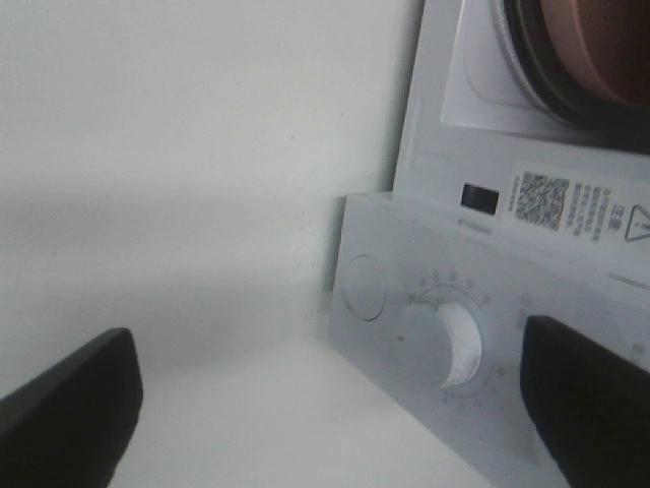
[request] Are the gripper fingertips closer than 8 inches to the white dial?
[reply] Yes
